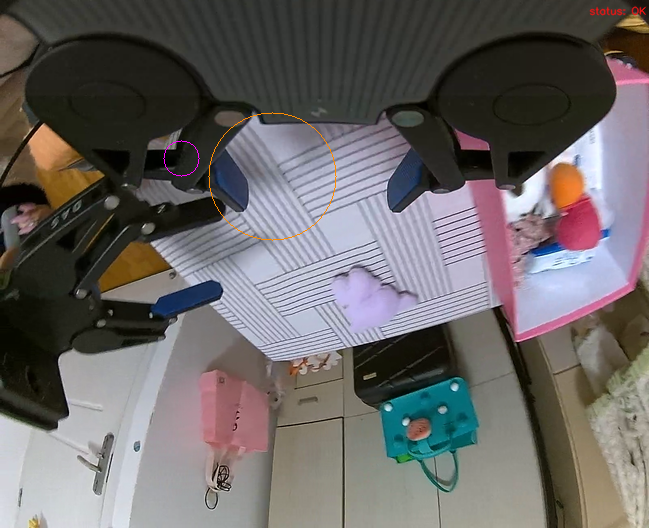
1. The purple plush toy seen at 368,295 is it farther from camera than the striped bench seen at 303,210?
yes
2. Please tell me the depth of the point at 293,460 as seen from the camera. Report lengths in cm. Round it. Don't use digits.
one hundred eleven centimetres
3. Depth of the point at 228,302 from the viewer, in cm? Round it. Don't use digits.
forty-five centimetres
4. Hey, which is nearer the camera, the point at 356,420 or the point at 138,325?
the point at 138,325
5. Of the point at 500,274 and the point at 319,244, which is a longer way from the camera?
the point at 319,244
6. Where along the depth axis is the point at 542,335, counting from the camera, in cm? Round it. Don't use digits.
one hundred centimetres
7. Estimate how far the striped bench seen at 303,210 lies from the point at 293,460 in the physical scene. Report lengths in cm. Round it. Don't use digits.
one hundred fifteen centimetres
